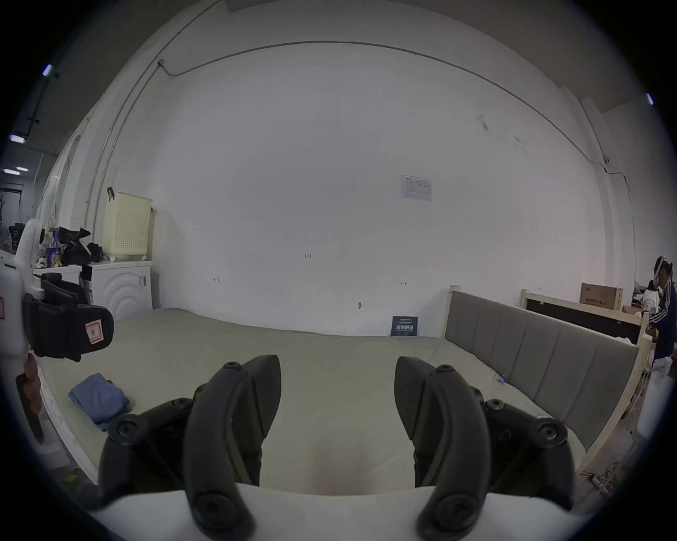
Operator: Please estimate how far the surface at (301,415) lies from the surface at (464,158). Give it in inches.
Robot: 71.0
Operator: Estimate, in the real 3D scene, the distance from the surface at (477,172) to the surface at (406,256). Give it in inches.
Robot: 36.8
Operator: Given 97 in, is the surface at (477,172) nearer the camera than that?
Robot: Yes
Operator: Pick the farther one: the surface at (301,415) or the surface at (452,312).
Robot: surface at (452,312)
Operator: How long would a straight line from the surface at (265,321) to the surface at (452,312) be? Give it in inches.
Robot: 46.5
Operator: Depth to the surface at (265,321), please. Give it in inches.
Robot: 47.6
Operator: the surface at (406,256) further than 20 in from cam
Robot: Yes
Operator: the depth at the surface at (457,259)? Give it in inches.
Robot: 47.4
